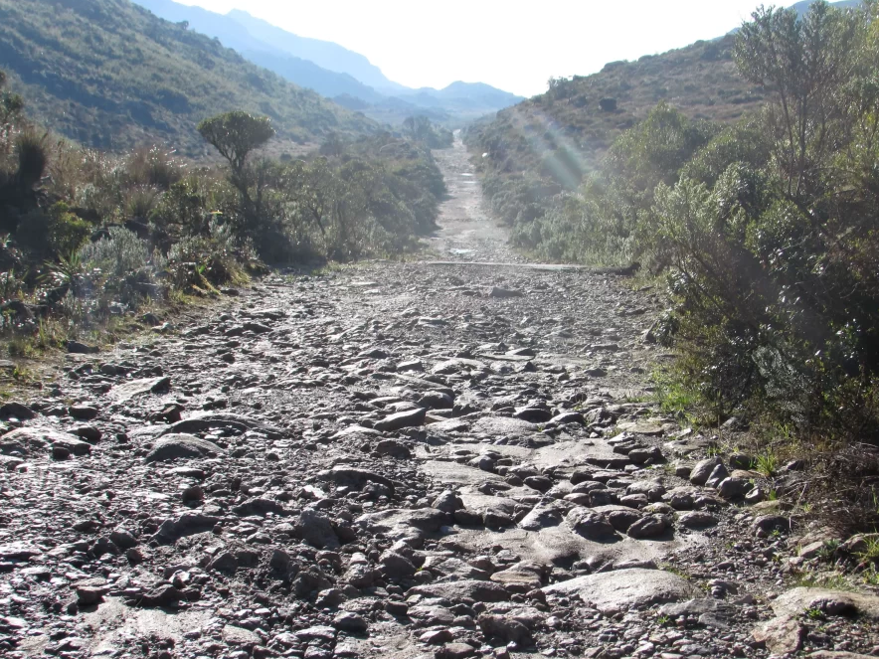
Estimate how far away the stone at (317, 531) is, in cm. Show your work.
Edge pixels: (296, 520), (339, 545)
Physical size ≈ 26.9 cm
Size in pixels = √((339 − 296)² + (545 − 520)²) = 50 px
Focal length ≈ 780 px
Distance = focal length × physical size ÷ size in pixels = 780 × 26.9 ÷ 50 = 419.6 cm
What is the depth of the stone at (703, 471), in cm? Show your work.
Edge pixels: (717, 456), (694, 485)
Physical size ≈ 23.8 cm
Size in pixels = √((717 − 694)² + (485 − 456)²) = 37 px
Distance = focal length × physical size ÷ size in pixels = 780 × 23.8 ÷ 37 = 501.7 cm
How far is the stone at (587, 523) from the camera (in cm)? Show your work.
Edge pixels: (567, 513), (614, 536)
Physical size ≈ 29.6 cm
Size in pixels = √((614 − 567)² + (536 − 513)²) = 52 px
Distance = focal length × physical size ÷ size in pixels = 780 × 29.6 ÷ 52 = 444.0 cm
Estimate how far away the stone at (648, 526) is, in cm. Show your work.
Edge pixels: (628, 528), (669, 528)
Physical size ≈ 22.9 cm
Size in pixels = 669 − 628 = 41 px
Distance = focal length × physical size ÷ size in pixels = 780 × 22.9 ÷ 41 = 435.7 cm
